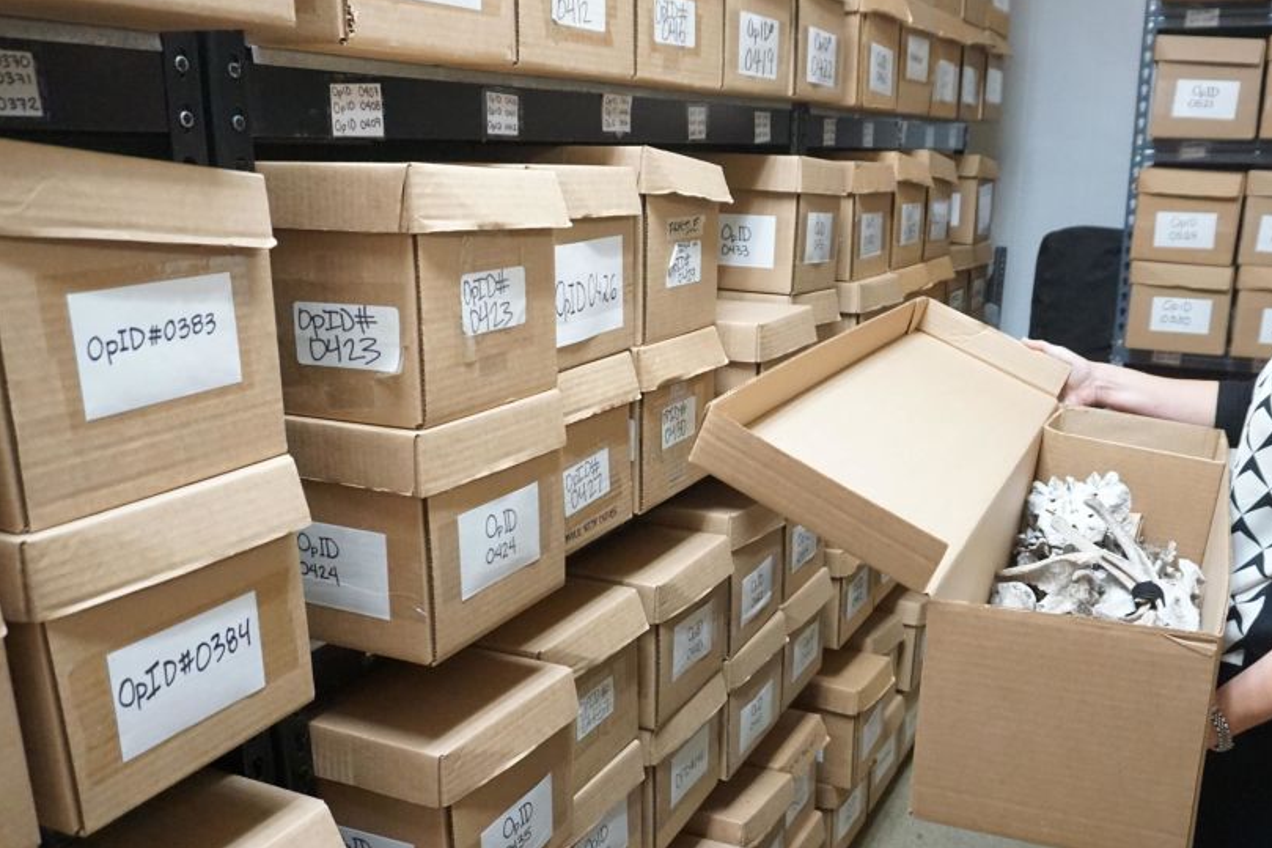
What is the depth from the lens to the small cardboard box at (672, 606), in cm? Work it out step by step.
Edge pixels: (651, 524), (651, 730)
Real size across the line of sight ~ 28.0 cm
Size in the image = 730 - 524 = 206 px
Focal length ~ 1110 px
Distance from the camera = focal length * real size / size in the image = 1110 * 28.0 / 206 = 150.9 cm
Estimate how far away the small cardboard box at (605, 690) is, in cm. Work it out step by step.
Edge pixels: (545, 598), (637, 738)
Real size across the line of sight ~ 20.2 cm
Size in the image = sqrt((637 - 545)**2 + (738 - 598)**2) = 168 px
Distance from the camera = focal length * real size / size in the image = 1110 * 20.2 / 168 = 133.5 cm
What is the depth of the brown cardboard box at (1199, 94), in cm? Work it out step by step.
Edge pixels: (1151, 88), (1261, 88)
Real size across the line of sight ~ 25.3 cm
Size in the image = 1261 - 1151 = 110 px
Distance from the camera = focal length * real size / size in the image = 1110 * 25.3 / 110 = 255.3 cm
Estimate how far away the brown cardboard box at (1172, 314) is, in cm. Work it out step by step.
Edge pixels: (1127, 303), (1230, 312)
Real size across the line of sight ~ 25.0 cm
Size in the image = sqrt((1230 - 1127)**2 + (312 - 303)**2) = 103 px
Distance from the camera = focal length * real size / size in the image = 1110 * 25.0 / 103 = 269.4 cm
